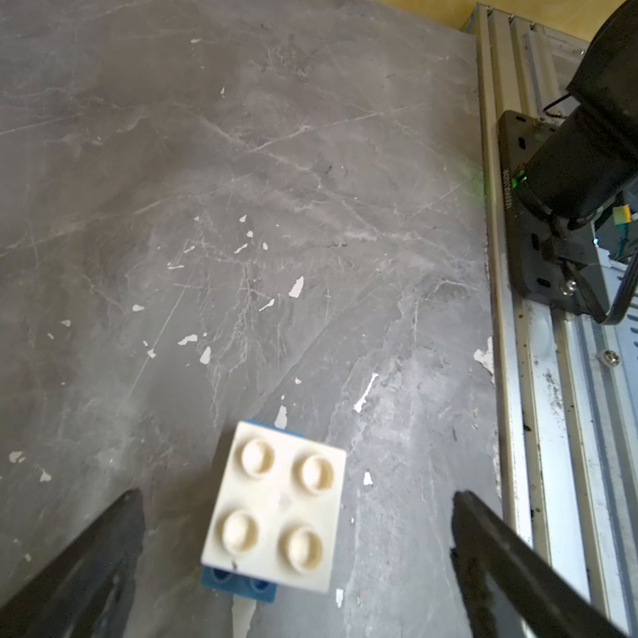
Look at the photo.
**Question:** If I'm looking through this camera, how far away is the white brick? (in centimetres)
**Answer:** 9

